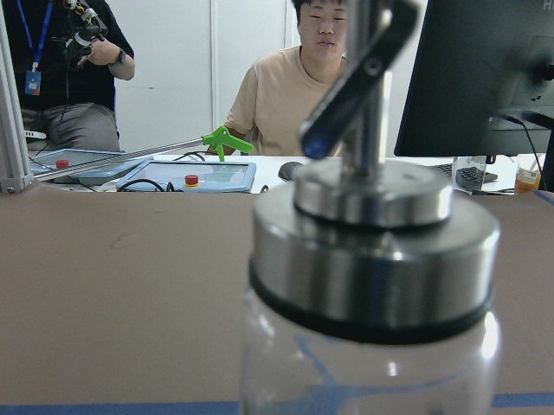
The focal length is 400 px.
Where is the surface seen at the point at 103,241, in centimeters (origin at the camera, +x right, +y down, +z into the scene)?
(-19.3, 3.9, 44.2)

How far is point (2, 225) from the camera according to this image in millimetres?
471

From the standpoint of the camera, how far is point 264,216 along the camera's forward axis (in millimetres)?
286

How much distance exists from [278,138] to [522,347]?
111.4 centimetres

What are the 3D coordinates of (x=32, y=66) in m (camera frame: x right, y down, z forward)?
(-0.902, -0.515, 1.464)

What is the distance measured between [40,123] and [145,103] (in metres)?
0.942

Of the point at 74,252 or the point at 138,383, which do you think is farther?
the point at 74,252

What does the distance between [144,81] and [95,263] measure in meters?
2.141

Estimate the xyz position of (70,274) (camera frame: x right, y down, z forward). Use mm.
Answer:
(-195, 64, 375)

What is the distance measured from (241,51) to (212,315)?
223.3 cm

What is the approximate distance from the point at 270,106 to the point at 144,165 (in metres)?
0.493

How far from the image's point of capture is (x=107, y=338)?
29.2 centimetres

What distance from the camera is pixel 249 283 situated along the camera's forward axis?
1.100 feet

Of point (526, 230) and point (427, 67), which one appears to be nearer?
point (526, 230)

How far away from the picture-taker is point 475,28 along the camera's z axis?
64.7 cm

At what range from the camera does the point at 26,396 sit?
0.788ft

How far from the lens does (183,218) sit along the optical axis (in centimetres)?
51.1

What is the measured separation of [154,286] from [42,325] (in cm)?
9.0

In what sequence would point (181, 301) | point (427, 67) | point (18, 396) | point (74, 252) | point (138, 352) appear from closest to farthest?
point (18, 396) → point (138, 352) → point (181, 301) → point (74, 252) → point (427, 67)

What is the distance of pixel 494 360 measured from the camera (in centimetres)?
28.1

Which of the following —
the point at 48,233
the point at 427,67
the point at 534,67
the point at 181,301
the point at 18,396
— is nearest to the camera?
the point at 18,396

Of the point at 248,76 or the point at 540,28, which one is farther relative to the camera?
the point at 248,76

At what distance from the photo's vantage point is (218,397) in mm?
245
